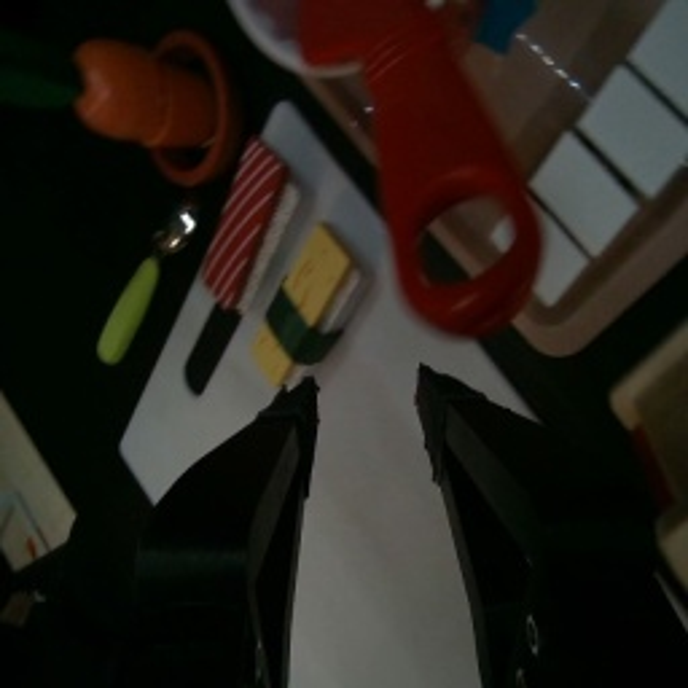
Question: what depth is the point at <154, 380> at
(in cm) No need to be exact.
Answer: 36 centimeters

Question: what depth is the point at <366, 245> at
(in cm) No need to be exact.
Answer: 26 centimeters

Question: what depth is the point at <79, 487> at
(in cm) No need to be exact.
Answer: 44 centimeters

Question: what depth is the point at <549, 374> at
(in cm) No need to be exact.
Answer: 22 centimeters

Question: what depth is the point at <385, 417> at
(in cm) No need to be exact.
Answer: 27 centimeters

Question: what depth is the point at <646, 173> at
(in cm) No need to be exact.
Answer: 17 centimeters

Question: Estimate depth: the point at <162, 197>. (in cm) No need to be exact.
Answer: 33 centimeters

Question: What is the Euclidean distance between the point at <366, 245> and the point at <79, 487>? (in cm) No need to be exact.
Answer: 38 centimeters

